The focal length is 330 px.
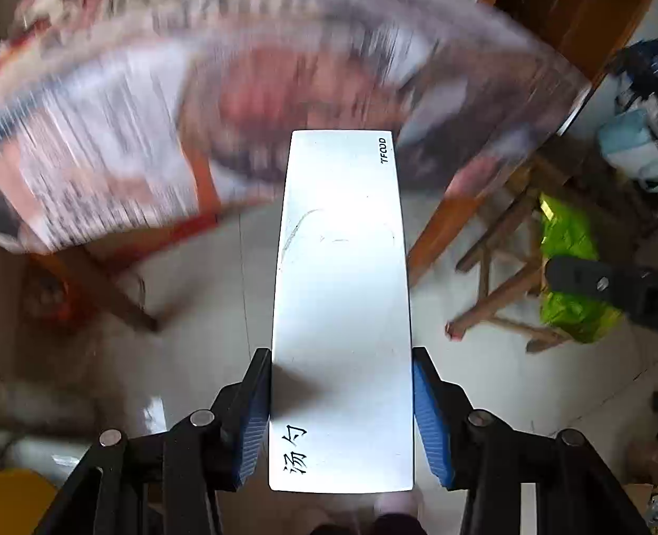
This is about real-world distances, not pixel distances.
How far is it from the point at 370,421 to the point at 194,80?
0.852 feet

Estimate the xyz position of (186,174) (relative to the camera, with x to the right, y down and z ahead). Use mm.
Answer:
(-147, -96, 302)

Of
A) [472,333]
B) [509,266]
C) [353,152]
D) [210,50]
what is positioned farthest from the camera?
[509,266]

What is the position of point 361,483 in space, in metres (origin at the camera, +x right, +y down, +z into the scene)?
(0.011, 0.076, 0.095)

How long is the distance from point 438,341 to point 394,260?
31.29 inches

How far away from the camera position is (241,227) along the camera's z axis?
0.934 metres

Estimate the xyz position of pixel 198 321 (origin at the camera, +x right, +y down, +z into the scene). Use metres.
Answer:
(-0.342, 0.140, 0.794)

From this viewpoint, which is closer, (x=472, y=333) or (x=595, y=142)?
(x=472, y=333)

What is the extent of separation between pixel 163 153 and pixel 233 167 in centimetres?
7.5

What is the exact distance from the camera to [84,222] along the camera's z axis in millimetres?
318

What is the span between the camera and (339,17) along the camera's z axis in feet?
0.635

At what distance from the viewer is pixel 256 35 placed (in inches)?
7.41

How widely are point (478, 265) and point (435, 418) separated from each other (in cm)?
99.2

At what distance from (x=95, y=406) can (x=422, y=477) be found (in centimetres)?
88.6

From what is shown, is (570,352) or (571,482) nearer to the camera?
(571,482)

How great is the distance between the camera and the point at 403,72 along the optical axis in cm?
23.7

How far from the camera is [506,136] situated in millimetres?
318

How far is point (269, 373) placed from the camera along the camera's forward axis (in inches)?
4.24

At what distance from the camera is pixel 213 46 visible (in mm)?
188

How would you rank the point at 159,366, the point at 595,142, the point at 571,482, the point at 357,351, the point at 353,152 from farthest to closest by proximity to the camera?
the point at 595,142 > the point at 159,366 > the point at 353,152 > the point at 357,351 > the point at 571,482

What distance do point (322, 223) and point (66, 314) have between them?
81.7 cm

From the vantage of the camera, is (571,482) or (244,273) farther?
(244,273)

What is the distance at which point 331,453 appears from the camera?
0.098 meters
